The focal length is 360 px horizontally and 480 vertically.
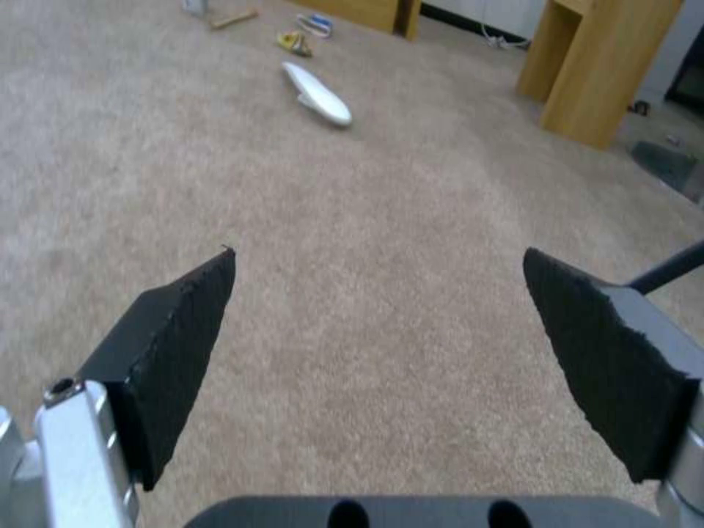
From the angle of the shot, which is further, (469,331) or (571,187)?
(571,187)

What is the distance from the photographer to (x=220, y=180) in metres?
0.538

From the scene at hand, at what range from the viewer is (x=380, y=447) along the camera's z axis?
1.096 ft

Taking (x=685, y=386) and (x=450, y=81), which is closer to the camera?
(x=685, y=386)

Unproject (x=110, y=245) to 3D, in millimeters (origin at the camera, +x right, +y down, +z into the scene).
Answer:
(-284, -14, 408)

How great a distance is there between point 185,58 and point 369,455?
78.8 cm

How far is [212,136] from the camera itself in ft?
2.017

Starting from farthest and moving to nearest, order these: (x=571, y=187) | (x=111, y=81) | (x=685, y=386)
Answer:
(x=571, y=187) → (x=111, y=81) → (x=685, y=386)

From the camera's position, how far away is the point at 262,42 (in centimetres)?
99.5

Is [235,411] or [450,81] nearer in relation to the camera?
[235,411]

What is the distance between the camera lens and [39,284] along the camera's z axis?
1.164 feet

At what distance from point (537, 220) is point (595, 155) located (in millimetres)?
597

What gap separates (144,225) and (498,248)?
1.791 feet

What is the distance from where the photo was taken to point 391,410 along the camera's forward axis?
0.362m

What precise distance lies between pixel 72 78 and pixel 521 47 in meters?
2.235

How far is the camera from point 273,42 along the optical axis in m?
1.021

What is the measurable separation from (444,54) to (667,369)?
5.257ft

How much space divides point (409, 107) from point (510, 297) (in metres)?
0.560

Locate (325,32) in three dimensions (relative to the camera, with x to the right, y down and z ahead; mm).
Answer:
(-90, -585, 1187)

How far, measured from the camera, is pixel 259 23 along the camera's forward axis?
3.657 ft

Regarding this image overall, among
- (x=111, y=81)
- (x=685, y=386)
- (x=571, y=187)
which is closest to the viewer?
(x=685, y=386)

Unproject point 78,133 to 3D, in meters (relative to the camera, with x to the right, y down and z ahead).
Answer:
(-0.416, -0.146, 0.528)

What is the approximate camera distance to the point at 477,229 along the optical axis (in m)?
0.629
